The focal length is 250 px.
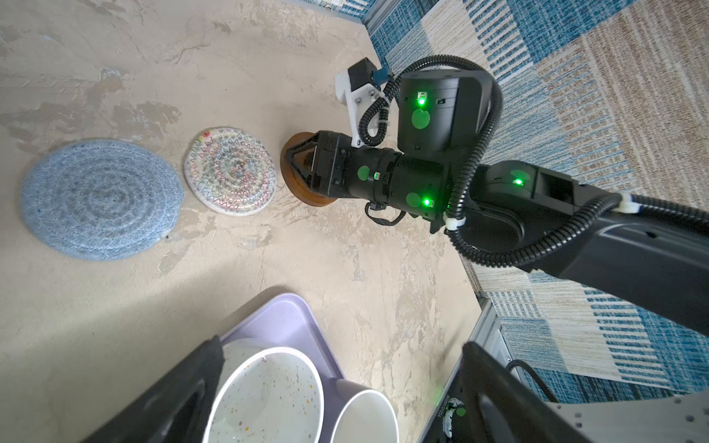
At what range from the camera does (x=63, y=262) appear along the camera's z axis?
7.87 inches

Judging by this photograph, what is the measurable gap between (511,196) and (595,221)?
52 mm

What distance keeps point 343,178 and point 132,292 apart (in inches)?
8.80

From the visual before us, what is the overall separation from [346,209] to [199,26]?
0.308m

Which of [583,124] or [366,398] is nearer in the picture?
[366,398]

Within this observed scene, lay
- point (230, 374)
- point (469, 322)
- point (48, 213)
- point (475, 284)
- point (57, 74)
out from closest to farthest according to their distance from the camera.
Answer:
point (230, 374), point (48, 213), point (57, 74), point (469, 322), point (475, 284)

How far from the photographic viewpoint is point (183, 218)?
10.25 inches

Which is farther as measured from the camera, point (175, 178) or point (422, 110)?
point (175, 178)

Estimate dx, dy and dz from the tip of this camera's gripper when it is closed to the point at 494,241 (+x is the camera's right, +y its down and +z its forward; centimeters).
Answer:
(12.1, -3.1, 9.9)

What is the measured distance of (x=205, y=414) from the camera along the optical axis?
0.084m

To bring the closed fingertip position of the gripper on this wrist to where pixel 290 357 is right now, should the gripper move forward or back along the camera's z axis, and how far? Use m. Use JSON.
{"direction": "forward", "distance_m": 0.116}

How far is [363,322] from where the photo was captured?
36.9 cm

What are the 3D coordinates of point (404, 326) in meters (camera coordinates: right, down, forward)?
(0.109, 0.179, 0.421)

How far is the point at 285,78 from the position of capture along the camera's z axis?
39.5cm

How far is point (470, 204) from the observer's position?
7.72 inches

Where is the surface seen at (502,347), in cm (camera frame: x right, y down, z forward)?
(40.2, 30.9, 61.3)

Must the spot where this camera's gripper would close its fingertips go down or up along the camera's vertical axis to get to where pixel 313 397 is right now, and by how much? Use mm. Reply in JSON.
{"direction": "down", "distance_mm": 92}

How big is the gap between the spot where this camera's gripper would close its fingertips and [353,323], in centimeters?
28.0

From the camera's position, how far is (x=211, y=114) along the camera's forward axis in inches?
12.05

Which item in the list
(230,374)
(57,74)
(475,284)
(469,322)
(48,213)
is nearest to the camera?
(230,374)

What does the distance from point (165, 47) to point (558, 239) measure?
429 mm

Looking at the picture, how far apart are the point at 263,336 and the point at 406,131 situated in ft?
0.817

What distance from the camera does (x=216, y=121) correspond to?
309 mm

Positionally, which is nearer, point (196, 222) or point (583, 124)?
point (196, 222)

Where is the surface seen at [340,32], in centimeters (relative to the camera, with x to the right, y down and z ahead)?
(0.1, -36.0, 52.6)

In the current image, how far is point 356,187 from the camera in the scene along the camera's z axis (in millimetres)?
277

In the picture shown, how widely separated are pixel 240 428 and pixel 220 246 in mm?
168
